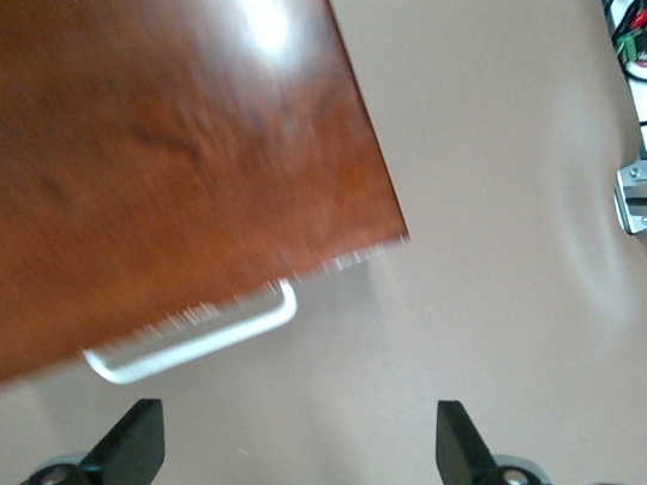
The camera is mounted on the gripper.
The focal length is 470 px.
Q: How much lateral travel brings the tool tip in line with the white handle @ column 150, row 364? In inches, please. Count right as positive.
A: -5.2
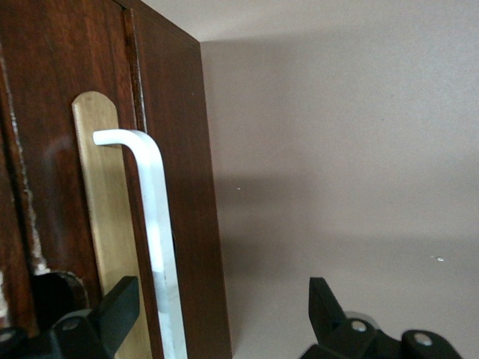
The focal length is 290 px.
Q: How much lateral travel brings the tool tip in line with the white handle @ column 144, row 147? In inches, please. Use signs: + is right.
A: -1.5
